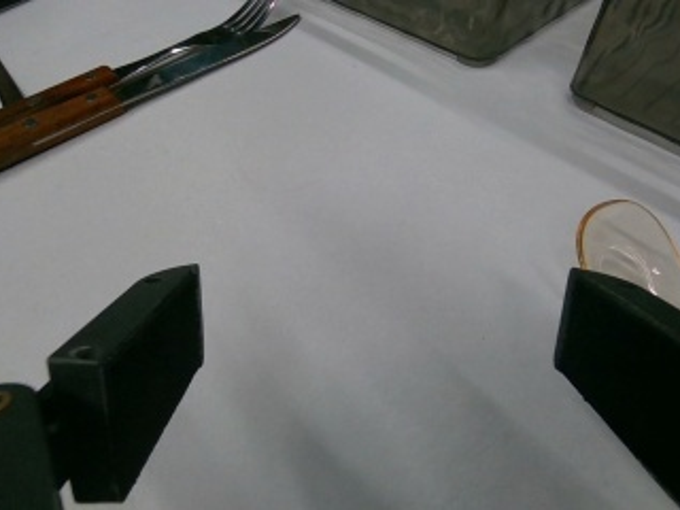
**Question:** Compute the norm of the vector from point x=275, y=398 to point x=245, y=58. Measure in inches. No need to be exact. Write numbers in words.
**Answer:** Seven inches.

**Question:** Which one is closer up, point x=540, y=181 or point x=198, y=62?
**Answer:** Point x=540, y=181.

**Question:** Does point x=245, y=58 fall at a range of less than 5 inches from the camera? Write 1 for yes and 0 for no.
**Answer:** 0

**Question:** Does point x=251, y=290 appear closer to the camera than point x=236, y=45 in this picture? Write 1 for yes and 0 for no.
**Answer:** 1

**Question:** Which is closer to the camera if you compare point x=275, y=398 and point x=83, y=432?
**Answer:** Point x=83, y=432.

**Question:** Distance, point x=236, y=45 to point x=251, y=290, in inches? No need to be exact. Write numbers in words.
**Answer:** Six inches.

